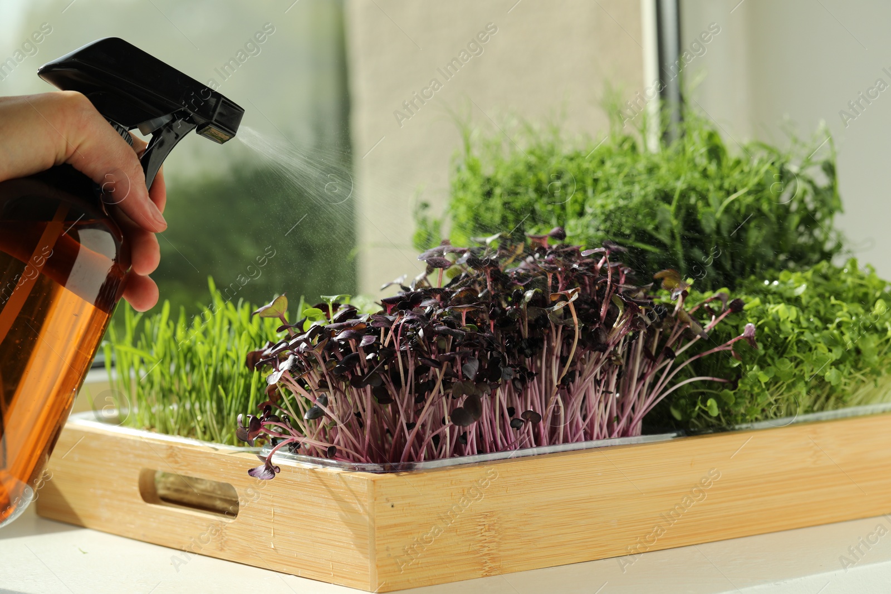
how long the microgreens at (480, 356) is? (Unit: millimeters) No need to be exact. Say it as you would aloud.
two hundred seventy-three millimetres
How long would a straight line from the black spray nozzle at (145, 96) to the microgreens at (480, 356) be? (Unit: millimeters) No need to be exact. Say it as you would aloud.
one hundred ninety-six millimetres
